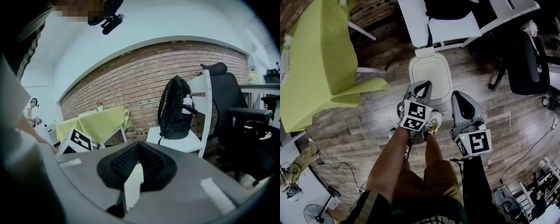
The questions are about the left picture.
Q: Is point (100, 96) or the brick wall near (131, 78) the nearer one?
A: The brick wall near (131, 78), I think.
Q: Is point (173, 132) or point (189, 61) the nearer one?
A: Point (173, 132), I think.
Q: Is point (187, 148) or point (162, 96) the nearer one?
A: Point (187, 148), I think.
Q: Is point (96, 125) or point (84, 69) the nearer one?
A: Point (96, 125), I think.
Q: How far is point (100, 96) away from the brick wall near (131, 78)?
A: 55.0 centimeters
